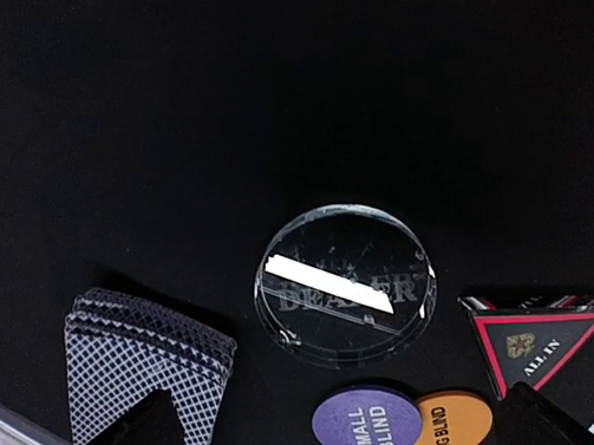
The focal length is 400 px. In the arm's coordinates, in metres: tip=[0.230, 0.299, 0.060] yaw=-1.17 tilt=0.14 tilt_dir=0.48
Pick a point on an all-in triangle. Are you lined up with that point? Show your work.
All-in triangle: pixel (527, 346)
Where the gripper would land: (339, 319)
Error right in the image ≈ 0.071 m
Error up in the image ≈ -0.013 m
Image right, in the arm's axes = (cos(yaw), sin(yaw)) = (cos(-1.17), sin(-1.17)) = (0.390, -0.921)
Image up, in the arm's axes = (-sin(yaw), cos(yaw)) = (0.921, 0.390)
Move = error right × image right + error up × image up = 0.071 × (0.390, -0.921) + (-0.013) × (0.921, 0.390) = (0.016, -0.070) m
Target = tip + move = (0.230, 0.299) + (0.016, -0.070) = (0.246, 0.229) m
Length of the move = √(0.016² + (-0.070)²) = 0.072 m
Lined up (within 0.02 m)? 0.072 ≥ 0.02, so no
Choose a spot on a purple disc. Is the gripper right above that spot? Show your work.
Purple disc: pixel (364, 423)
Where the gripper would land: (339, 319)
Error right in the image ≈ 0.010 m
Error up in the image ≈ -0.053 m
Image right, in the arm's axes = (cos(yaw), sin(yaw)) = (cos(-1.17), sin(-1.17)) = (0.390, -0.921)
Image up, in the arm's axes = (-sin(yaw), cos(yaw)) = (0.921, 0.390)
Move = error right × image right + error up × image up = 0.010 × (0.390, -0.921) + (-0.053) × (0.921, 0.390) = (-0.045, -0.030) m
Target = tip + move = (0.230, 0.299) + (-0.045, -0.030) = (0.185, 0.269) m
Length of the move = √((-0.045)² + (-0.030)²) = 0.054 m
Lined up (within 0.02 m)? 0.054 ≥ 0.02, so no
